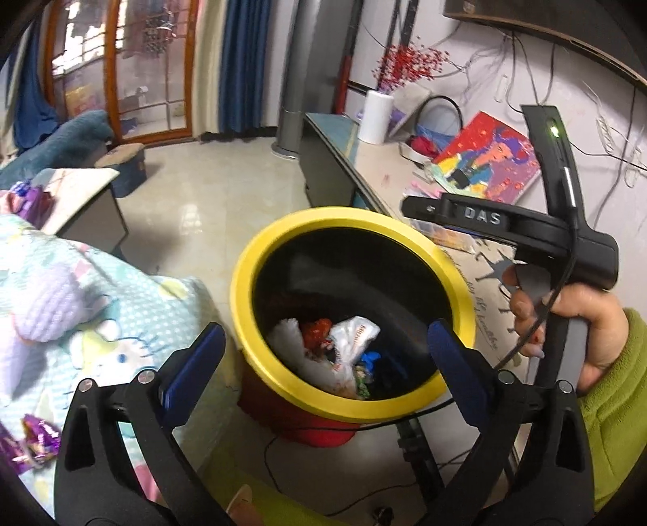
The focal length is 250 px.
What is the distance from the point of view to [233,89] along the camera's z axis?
1.373 metres

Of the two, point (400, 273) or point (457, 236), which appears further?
point (457, 236)

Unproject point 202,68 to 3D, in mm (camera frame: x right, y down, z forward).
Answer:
(-838, -1315, 1201)

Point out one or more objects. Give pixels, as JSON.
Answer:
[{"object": "purple crumpled wrapper", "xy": [37, 441]}]

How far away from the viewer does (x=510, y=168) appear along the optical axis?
0.492 meters

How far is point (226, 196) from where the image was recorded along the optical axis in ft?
3.939

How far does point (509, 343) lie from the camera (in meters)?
0.312

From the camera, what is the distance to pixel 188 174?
4.297 ft

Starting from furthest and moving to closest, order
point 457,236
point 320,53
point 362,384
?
point 320,53 → point 457,236 → point 362,384

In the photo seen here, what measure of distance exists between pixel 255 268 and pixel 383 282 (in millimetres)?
208

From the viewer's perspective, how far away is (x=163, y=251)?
2.882 ft

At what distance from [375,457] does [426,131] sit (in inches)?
42.94

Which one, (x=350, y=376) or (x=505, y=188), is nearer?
(x=350, y=376)

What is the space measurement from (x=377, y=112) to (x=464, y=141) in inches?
12.34

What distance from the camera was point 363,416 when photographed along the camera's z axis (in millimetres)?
162

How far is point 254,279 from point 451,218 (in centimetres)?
19.4

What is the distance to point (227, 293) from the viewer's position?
31.81 inches

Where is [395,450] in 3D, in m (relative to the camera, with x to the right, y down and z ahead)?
(0.199, 0.528, 0.512)
